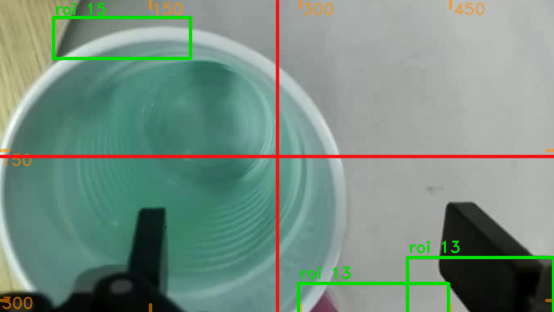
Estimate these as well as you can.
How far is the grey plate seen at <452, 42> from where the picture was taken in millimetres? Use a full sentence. From the lens, the grey plate seen at <452, 42> is about 266 mm away.
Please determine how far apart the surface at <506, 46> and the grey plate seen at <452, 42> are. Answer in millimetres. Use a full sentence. The distance separating the surface at <506, 46> and the grey plate seen at <452, 42> is roughly 22 mm.
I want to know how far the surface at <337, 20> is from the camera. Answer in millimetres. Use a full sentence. The range from the camera to the surface at <337, 20> is 261 mm.
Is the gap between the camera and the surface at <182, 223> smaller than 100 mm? No
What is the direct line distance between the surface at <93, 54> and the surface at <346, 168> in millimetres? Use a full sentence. The 3D distance between the surface at <93, 54> and the surface at <346, 168> comes to 158 mm.
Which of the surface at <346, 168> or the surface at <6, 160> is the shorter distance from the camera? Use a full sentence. Of the surface at <346, 168> and the surface at <6, 160>, the one in front from the camera's view is the surface at <6, 160>.
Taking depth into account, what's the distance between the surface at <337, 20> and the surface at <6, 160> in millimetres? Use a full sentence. The real-world distance between the surface at <337, 20> and the surface at <6, 160> is approximately 158 mm.
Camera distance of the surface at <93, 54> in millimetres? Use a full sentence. Along the camera's viewing axis, the surface at <93, 54> is 141 mm out.
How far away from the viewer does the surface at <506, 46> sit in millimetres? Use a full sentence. The distance between the lens and the surface at <506, 46> is 268 mm.
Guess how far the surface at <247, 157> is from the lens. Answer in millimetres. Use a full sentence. The distance between the lens and the surface at <247, 157> is 270 mm.
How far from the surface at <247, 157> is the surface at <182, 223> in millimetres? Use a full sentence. Going straight from the surface at <182, 223> to the surface at <247, 157> covers 47 mm.
